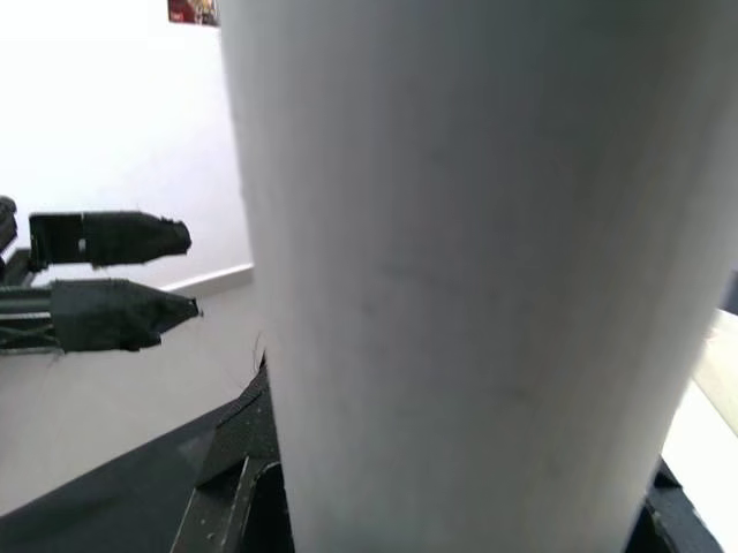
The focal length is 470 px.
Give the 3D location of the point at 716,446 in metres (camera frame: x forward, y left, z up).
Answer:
(0.287, -0.216, -0.108)

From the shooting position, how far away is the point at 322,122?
0.045 m

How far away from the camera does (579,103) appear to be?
42 millimetres

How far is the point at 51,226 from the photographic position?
0.208m

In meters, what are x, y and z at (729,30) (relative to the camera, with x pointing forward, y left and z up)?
(0.042, -0.032, 0.022)

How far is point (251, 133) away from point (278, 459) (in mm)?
44

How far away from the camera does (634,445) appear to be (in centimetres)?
5.5

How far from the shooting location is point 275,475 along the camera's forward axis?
65 mm

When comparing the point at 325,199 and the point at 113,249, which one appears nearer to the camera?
the point at 325,199

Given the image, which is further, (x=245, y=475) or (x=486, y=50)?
(x=245, y=475)

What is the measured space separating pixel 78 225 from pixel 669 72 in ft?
0.777

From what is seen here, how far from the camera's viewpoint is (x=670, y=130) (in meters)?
0.043

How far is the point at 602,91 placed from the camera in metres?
0.042

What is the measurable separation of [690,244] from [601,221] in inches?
0.41

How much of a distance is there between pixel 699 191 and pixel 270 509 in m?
0.064

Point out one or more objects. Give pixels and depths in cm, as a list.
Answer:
- leg [461,289]: 4.6 cm

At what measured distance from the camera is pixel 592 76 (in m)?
0.041
